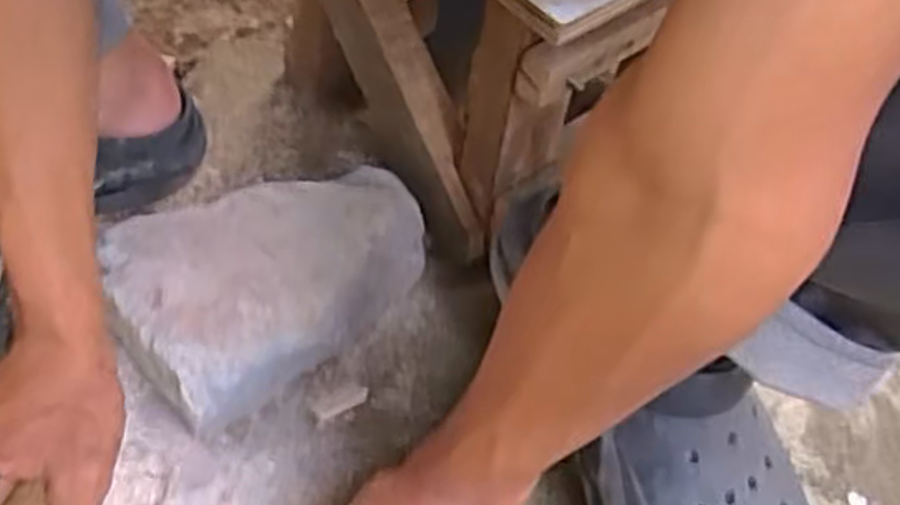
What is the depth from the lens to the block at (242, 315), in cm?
62.7
